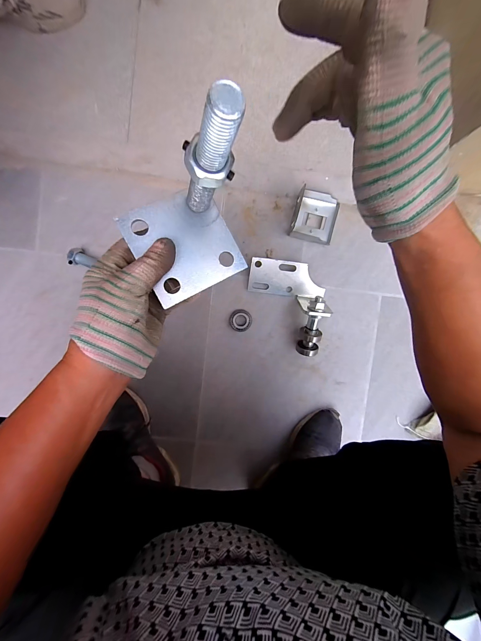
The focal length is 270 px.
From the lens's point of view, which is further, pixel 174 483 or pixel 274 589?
pixel 174 483

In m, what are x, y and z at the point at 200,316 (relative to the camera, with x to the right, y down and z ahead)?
(-0.092, -0.009, 0.618)

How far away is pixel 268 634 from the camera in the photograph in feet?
0.545

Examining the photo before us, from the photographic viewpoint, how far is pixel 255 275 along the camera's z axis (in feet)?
1.987

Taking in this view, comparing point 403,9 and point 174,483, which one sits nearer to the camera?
point 403,9

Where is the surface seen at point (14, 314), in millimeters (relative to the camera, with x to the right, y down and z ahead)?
(-508, -13, 605)

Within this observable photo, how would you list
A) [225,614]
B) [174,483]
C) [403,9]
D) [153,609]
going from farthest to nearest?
1. [174,483]
2. [153,609]
3. [225,614]
4. [403,9]

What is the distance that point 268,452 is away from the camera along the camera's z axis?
0.642 metres

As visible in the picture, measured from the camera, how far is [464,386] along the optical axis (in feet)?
0.765

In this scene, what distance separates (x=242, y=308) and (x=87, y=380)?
1.436 feet

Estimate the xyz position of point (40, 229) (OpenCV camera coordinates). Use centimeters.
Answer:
(-43.7, -20.0, 58.6)

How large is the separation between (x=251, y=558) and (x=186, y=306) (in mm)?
450

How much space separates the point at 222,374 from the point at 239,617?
18.36 inches

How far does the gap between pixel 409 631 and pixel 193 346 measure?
0.517 meters

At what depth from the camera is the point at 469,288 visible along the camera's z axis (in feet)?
0.647

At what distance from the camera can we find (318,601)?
18.5cm

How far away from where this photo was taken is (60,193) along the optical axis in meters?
0.584

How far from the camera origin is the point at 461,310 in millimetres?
204

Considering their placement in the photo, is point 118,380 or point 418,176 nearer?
point 418,176

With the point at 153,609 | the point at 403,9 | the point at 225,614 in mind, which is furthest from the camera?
the point at 153,609

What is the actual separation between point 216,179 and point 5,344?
67.1cm

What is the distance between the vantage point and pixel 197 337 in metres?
0.622

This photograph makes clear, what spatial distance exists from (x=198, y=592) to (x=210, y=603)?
0.021 metres
